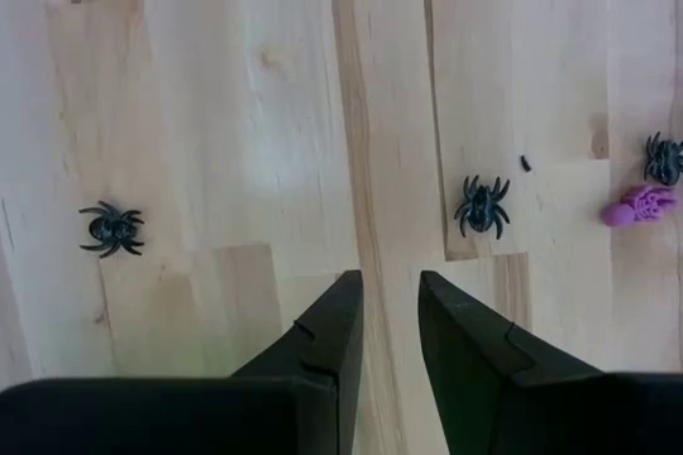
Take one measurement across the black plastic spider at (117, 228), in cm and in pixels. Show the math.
Actual size ≈ 2.5 cm
Edge pixels: (88, 229), (137, 228)
Apparent size = √((137 - 88)² + (229 - 228)²) = 49 px
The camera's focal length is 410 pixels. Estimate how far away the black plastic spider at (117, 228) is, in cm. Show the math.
Distance = focal length · actual size / apparent size = 410 · 2.5 / 49 = 20.9 cm
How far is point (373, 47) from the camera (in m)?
0.194
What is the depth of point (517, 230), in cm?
20.8
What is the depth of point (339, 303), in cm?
8.3
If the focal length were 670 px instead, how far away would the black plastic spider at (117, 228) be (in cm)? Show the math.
Distance = focal length · actual size / apparent size = 670 · 2.5 / 49 = 34.2 cm
